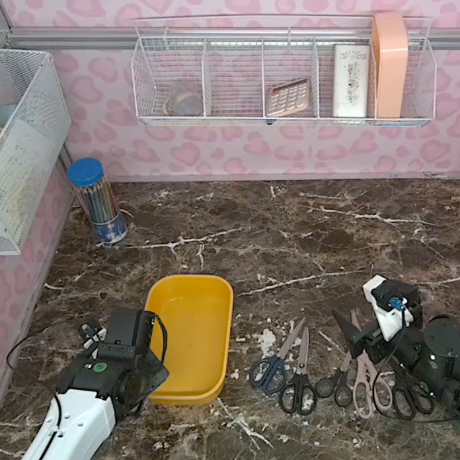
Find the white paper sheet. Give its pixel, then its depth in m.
(17, 174), 0.860 m
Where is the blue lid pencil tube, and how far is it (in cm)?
(110, 225), 108.1 cm
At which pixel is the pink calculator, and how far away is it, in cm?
(288, 98), 96.0 cm
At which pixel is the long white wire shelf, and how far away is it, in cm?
(221, 71), 102.4 cm
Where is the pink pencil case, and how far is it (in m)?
(390, 29), 0.836 m
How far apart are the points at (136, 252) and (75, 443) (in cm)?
63.0
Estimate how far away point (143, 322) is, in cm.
68.4
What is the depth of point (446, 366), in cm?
62.8
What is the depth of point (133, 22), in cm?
93.7
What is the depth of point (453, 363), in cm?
62.0
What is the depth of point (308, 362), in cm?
92.5
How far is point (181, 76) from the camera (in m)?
1.020
